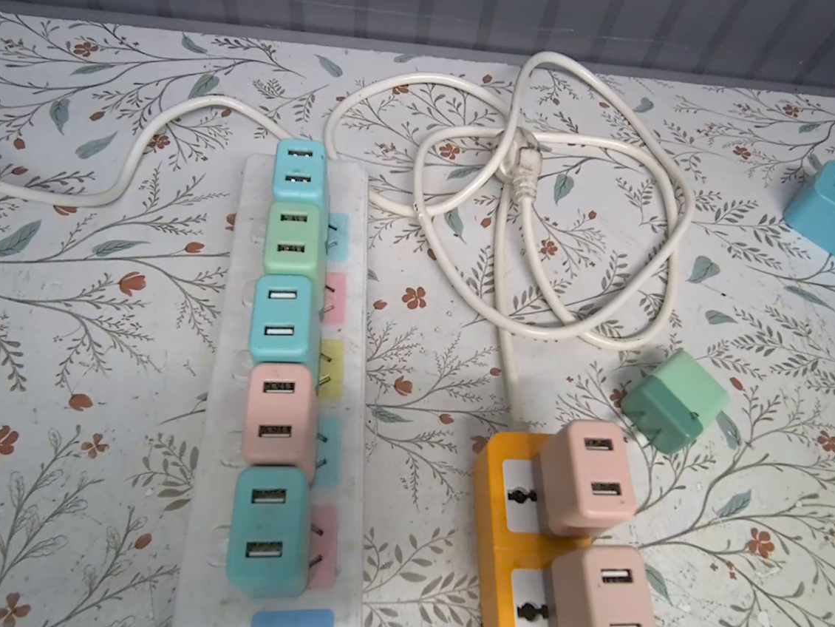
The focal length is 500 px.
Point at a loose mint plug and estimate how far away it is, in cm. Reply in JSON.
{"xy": [672, 401], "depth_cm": 28.4}
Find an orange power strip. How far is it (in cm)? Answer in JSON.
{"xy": [494, 541], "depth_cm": 23.5}
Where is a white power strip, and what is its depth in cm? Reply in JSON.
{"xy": [202, 478], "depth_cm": 22.9}
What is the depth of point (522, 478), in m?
0.249
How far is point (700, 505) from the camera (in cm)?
28.8
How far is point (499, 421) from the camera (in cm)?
29.5
